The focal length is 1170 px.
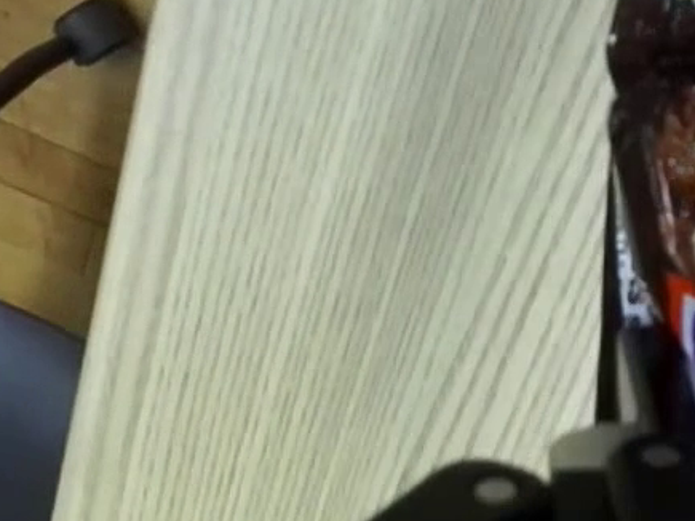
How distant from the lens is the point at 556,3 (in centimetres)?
27.8

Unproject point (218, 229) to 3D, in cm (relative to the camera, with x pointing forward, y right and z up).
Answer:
(32.4, -3.4, 0.8)

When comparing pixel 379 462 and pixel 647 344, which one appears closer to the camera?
pixel 647 344

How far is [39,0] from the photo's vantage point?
3.378 ft

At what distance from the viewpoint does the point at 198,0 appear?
301mm

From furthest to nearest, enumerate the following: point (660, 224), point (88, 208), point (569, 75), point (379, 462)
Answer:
1. point (88, 208)
2. point (379, 462)
3. point (569, 75)
4. point (660, 224)

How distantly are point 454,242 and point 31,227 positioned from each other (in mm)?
879

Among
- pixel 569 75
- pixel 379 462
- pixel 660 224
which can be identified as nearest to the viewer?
pixel 660 224

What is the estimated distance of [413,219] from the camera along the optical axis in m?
0.310

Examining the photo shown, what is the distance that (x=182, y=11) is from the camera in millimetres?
303

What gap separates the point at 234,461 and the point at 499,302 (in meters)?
0.097

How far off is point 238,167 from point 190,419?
8.1cm

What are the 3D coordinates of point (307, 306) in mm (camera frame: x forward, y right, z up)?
(327, -10, -13)

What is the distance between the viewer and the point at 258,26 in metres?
0.300

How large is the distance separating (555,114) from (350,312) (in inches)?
3.15

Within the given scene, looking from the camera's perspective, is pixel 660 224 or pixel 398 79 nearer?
pixel 660 224

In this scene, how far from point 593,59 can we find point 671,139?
0.135 meters

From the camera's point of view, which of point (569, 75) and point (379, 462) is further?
point (379, 462)

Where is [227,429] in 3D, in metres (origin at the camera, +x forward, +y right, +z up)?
(0.349, -0.034, -0.049)

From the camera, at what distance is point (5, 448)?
0.703 m

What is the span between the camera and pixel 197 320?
33.7 centimetres

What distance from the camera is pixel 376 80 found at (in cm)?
29.7

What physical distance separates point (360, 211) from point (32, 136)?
830mm
